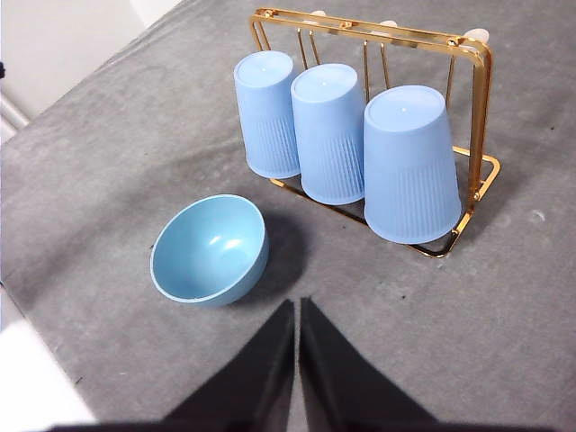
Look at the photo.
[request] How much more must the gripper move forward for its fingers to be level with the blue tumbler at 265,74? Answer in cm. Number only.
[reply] 28.7
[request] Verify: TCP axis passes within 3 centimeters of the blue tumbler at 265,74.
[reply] nope
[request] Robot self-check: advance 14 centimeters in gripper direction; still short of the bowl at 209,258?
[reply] yep
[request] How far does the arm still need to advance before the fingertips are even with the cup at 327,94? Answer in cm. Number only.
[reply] 23.5
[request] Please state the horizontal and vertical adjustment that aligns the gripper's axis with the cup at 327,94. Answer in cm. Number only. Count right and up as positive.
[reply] (2.5, 4.5)
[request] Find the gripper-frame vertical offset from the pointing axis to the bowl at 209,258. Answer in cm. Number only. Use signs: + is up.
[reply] -13.0
